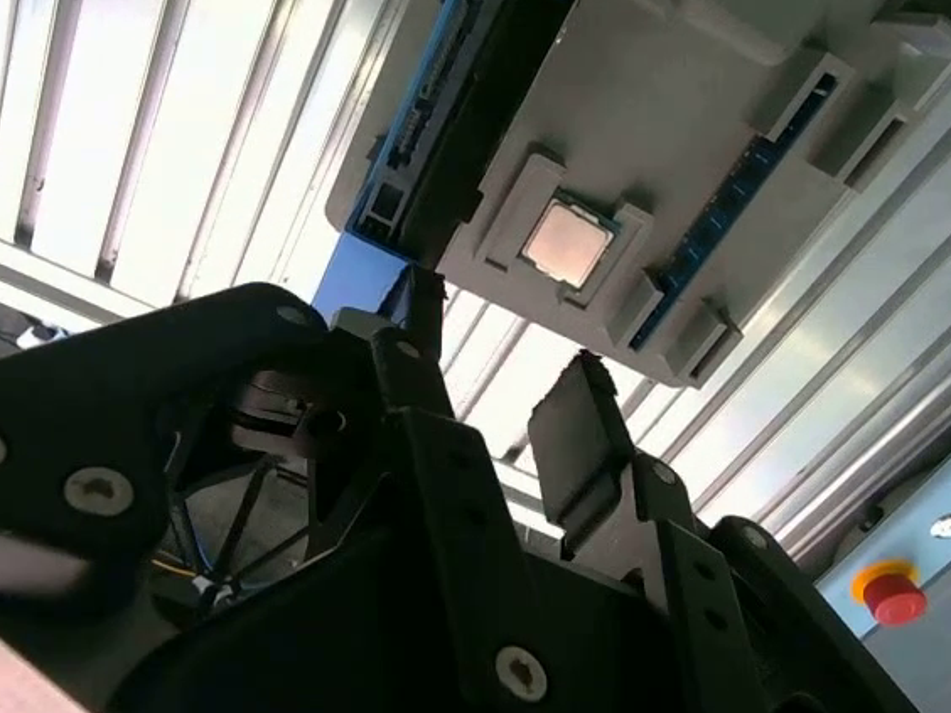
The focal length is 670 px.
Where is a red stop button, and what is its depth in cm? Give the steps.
Position in the image: (894, 600)
Endpoints: (884, 575), (907, 622)
Apparent size = √((907 - 884)² + (622 - 575)²) = 52 px
Physical size ≈ 2.9 cm
Distance = focal length · physical size / apparent size = 670 · 2.9 / 52 = 37.4 cm
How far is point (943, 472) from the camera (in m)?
0.36
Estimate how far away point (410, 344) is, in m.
0.12
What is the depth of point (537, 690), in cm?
6.4
